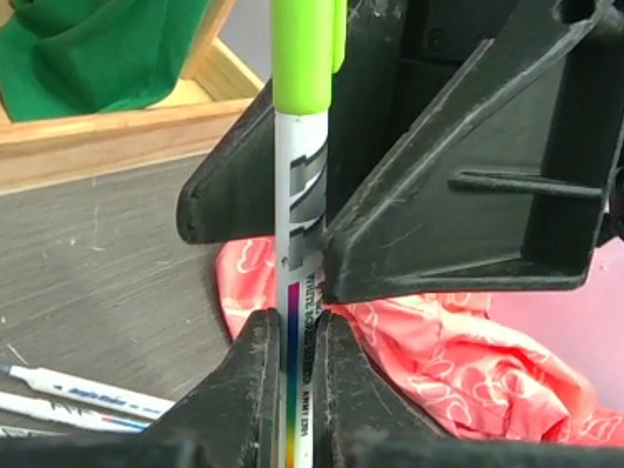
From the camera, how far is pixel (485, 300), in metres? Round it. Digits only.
0.57
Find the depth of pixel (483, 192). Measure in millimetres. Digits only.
144
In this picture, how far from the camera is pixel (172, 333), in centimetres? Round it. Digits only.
44
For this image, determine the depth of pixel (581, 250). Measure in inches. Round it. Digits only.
6
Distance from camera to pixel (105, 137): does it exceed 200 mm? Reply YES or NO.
YES
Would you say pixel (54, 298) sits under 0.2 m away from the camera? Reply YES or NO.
NO
